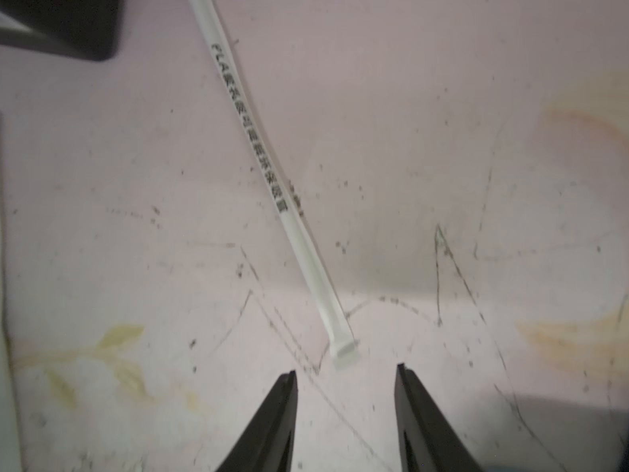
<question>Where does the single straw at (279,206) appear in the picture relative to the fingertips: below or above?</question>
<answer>above</answer>
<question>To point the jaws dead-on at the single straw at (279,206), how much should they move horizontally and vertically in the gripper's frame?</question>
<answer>left 3.7 cm; up 3.5 cm</answer>
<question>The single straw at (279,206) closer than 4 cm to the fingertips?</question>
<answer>no</answer>
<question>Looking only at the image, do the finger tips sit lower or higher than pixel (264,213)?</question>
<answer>lower</answer>
